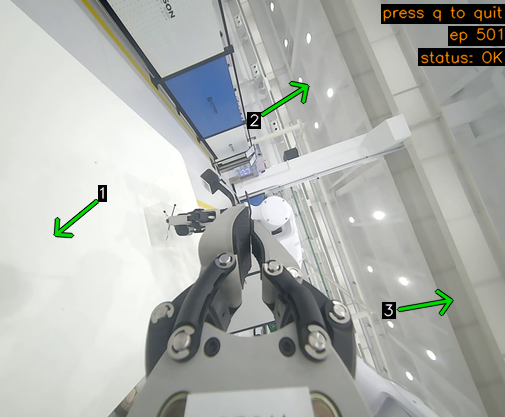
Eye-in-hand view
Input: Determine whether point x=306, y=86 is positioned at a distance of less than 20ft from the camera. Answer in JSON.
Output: {"answer": true}
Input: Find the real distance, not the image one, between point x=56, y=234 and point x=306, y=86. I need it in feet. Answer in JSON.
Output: {"answer_ft": 16.8}
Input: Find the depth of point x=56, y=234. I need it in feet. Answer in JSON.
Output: {"answer_ft": 0.7}
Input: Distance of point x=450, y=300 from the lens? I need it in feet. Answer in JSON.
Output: {"answer_ft": 8.1}
